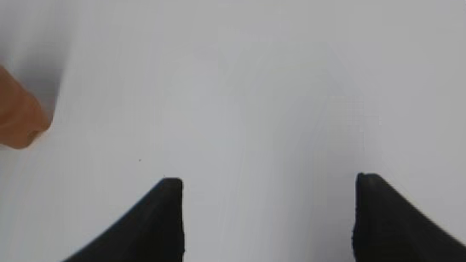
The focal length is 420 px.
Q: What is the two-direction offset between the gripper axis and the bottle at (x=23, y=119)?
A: 0.242 metres left / 0.100 metres down
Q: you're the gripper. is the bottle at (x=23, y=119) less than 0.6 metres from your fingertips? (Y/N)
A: Y
